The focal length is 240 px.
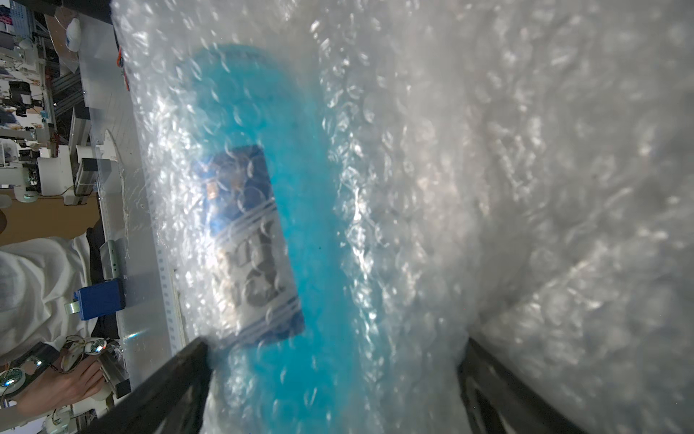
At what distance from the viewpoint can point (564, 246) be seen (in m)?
0.073

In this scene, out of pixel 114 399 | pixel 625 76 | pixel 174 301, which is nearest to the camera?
pixel 625 76

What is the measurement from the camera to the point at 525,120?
0.075 m

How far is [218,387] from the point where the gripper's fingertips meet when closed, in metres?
0.050

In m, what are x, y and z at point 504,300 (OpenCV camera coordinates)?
(0.058, 0.028, 0.084)

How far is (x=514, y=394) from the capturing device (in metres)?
0.064

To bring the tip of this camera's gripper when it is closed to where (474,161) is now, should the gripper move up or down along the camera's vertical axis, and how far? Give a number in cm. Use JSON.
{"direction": "up", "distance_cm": 6.7}

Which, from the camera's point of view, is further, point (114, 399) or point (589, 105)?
point (114, 399)

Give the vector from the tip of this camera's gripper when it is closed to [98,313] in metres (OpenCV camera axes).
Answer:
(-0.480, 0.138, 0.396)

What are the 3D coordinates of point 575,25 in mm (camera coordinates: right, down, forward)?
(65, -47, 66)

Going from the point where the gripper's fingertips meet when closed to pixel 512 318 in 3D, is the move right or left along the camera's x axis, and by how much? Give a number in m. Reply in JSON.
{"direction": "right", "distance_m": 0.060}

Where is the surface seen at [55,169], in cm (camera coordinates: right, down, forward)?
(-85.1, -12.3, 73.7)

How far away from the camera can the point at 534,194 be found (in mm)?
76

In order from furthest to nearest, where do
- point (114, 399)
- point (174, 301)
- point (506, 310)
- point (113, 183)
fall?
1. point (114, 399)
2. point (113, 183)
3. point (174, 301)
4. point (506, 310)

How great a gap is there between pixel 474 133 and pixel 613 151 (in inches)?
1.33

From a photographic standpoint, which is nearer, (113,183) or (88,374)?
(113,183)

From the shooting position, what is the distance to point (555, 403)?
7.8cm

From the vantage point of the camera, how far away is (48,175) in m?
0.732

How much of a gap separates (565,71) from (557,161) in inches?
0.92

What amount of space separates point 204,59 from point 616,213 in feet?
0.416

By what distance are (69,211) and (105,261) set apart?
1.732ft

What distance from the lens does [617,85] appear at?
2.47 inches

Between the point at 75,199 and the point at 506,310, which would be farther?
the point at 75,199

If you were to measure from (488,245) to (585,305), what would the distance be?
0.028 m

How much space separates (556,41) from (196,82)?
109mm

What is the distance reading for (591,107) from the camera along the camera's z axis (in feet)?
0.216

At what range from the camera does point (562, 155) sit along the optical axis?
0.071m
